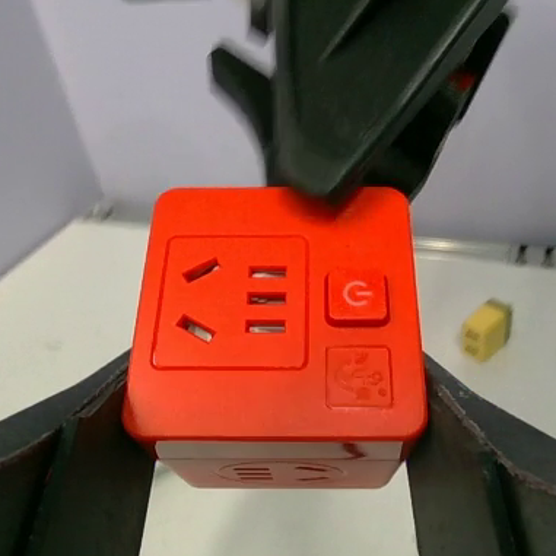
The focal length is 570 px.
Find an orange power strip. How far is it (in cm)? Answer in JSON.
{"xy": [276, 367], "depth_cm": 11.2}
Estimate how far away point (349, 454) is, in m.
0.116
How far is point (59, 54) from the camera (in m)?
0.772
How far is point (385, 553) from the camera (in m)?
0.393
